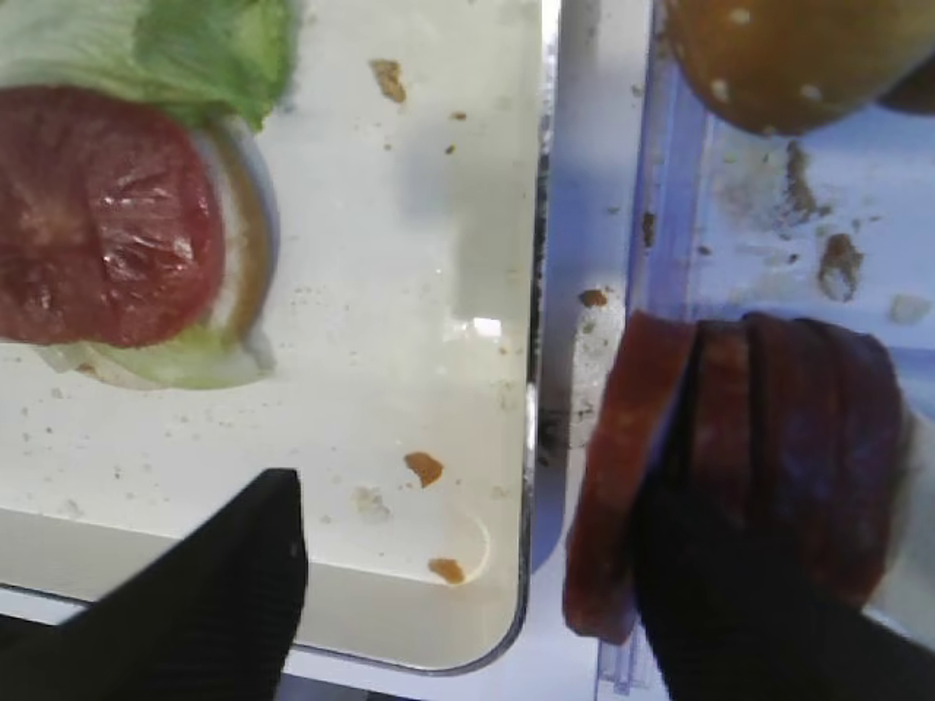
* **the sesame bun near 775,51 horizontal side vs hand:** right
